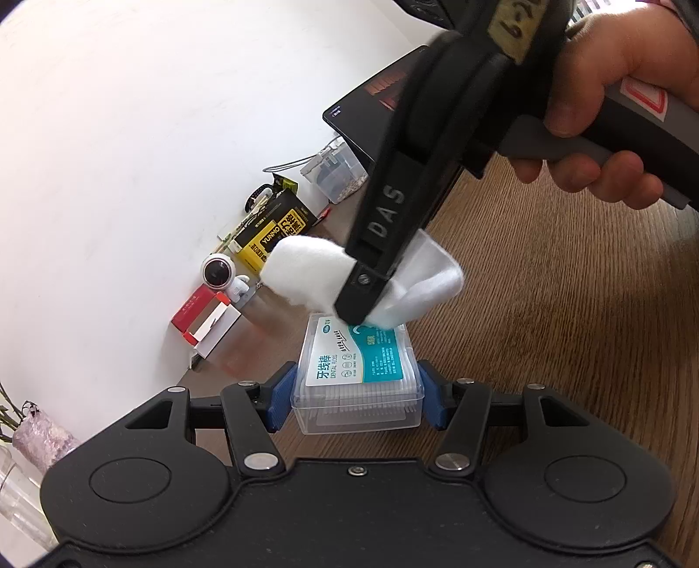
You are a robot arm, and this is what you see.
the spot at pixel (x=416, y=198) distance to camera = 9.3 cm.
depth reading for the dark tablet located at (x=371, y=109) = 52.4 cm.
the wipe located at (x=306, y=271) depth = 18.7 cm.
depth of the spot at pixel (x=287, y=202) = 73.0 cm.
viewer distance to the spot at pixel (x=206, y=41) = 66.8 cm.
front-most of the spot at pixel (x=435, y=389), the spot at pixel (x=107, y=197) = The spot at pixel (x=435, y=389).
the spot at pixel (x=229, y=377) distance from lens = 39.9 cm.
